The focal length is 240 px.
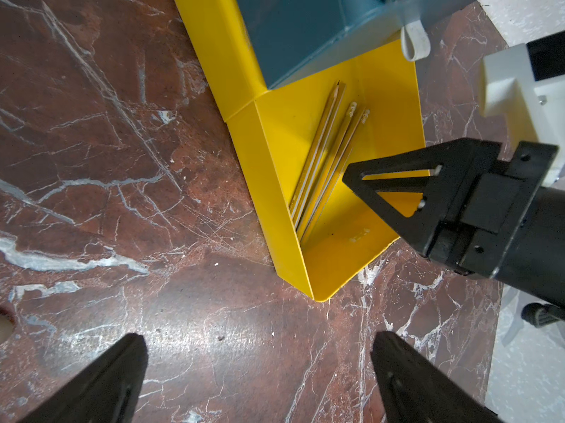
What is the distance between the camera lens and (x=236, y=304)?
0.23 meters

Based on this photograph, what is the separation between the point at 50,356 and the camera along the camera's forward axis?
14.9 centimetres

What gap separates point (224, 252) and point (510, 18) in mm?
670

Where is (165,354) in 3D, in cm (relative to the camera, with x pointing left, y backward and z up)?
(10.0, -19.2, -11.3)

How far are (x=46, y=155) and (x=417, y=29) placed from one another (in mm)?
247

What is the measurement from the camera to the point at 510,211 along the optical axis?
129 millimetres

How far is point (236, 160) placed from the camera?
0.711ft

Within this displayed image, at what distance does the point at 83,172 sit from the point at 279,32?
0.15 metres

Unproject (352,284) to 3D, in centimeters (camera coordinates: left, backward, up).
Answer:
(-8.7, -31.3, -8.7)

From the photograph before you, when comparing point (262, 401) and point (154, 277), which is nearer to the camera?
point (154, 277)

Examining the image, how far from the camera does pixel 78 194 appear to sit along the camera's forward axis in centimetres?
15.3

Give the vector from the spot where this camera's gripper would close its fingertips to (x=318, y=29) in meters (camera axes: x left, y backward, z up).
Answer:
(-0.024, 0.000, 0.117)

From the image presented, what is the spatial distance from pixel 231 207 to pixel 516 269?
191 mm

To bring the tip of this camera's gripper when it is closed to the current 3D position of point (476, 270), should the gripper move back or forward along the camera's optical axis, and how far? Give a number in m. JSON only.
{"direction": "forward", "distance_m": 0.036}

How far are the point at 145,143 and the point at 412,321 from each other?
17.06 inches

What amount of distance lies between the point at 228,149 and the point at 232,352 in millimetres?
181

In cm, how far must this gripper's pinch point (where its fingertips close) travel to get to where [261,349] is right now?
17.2

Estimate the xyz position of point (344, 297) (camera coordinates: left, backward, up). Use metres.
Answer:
(-0.076, -0.307, -0.100)

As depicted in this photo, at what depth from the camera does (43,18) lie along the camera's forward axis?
0.14 meters

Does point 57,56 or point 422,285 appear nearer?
point 57,56

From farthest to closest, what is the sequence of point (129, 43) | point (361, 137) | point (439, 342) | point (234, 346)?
point (439, 342)
point (361, 137)
point (234, 346)
point (129, 43)

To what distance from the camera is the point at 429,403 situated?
0.07 m

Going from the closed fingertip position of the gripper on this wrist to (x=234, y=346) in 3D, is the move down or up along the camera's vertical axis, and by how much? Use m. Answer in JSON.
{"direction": "down", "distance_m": 0.073}

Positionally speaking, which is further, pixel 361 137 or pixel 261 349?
pixel 361 137

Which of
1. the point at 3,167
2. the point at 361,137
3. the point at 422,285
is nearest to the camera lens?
the point at 3,167

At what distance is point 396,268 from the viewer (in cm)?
36.2

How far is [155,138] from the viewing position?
0.18 meters
